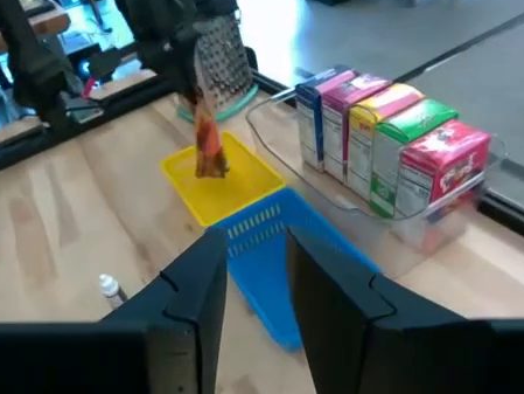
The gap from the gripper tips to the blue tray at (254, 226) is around 33.0 cm.
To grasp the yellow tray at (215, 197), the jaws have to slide left.
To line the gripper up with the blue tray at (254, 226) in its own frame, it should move 2.0 cm right and 14.4 cm down.
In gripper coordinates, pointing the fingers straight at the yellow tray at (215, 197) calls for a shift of 2.9 cm left and 14.8 cm down.
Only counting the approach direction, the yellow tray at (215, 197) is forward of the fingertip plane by 39.4 cm.
